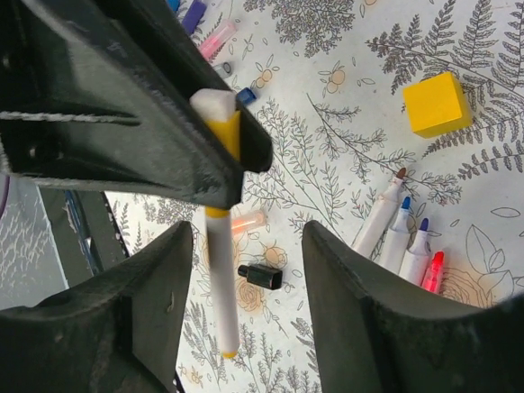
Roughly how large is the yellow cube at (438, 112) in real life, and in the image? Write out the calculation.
Actual size ≈ 2.9 cm
Edge pixels: (428, 79), (444, 132)
Size in the image = sqrt((444 - 428)^2 + (132 - 79)^2) = 55 px
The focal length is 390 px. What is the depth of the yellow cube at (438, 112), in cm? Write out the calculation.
Distance from the camera = focal length * actual size / size in the image = 390 * 2.9 / 55 = 20.6 cm
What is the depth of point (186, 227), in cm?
13.5
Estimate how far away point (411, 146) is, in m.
0.230
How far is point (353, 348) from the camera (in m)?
0.077
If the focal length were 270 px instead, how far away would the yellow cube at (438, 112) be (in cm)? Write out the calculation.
Distance from the camera = focal length * actual size / size in the image = 270 * 2.9 / 55 = 14.2 cm
